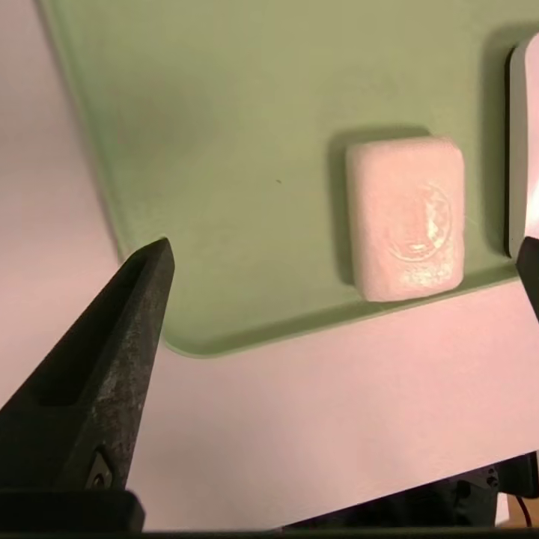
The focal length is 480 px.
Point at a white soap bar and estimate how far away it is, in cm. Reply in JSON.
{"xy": [407, 173], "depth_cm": 24.8}
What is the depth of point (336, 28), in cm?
24.9
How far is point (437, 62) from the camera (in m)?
0.26
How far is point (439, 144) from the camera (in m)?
0.25
